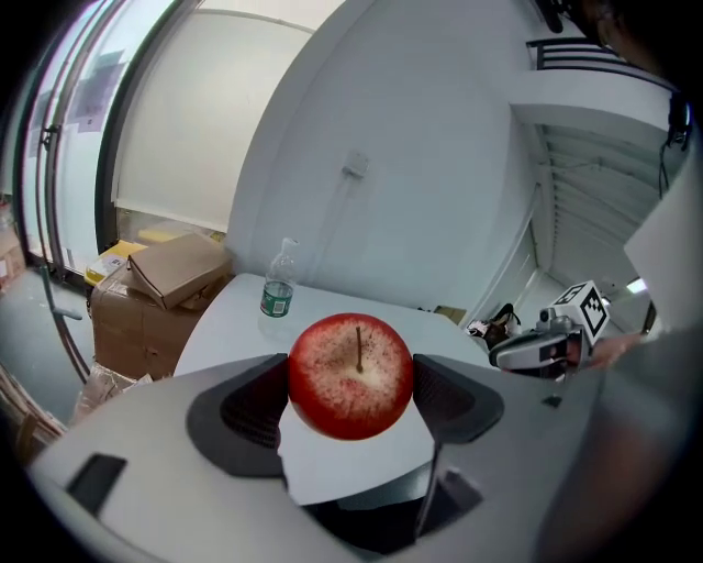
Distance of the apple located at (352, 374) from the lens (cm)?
Approximately 7.1 cm.
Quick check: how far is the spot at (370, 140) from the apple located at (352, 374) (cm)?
Approximately 70.0 cm.
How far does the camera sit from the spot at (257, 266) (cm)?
Approximately 57.4 cm.
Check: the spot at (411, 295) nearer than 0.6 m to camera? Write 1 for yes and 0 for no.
0
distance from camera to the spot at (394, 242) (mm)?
Approximately 757 mm.
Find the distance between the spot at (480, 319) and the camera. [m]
Approximately 2.403 m.
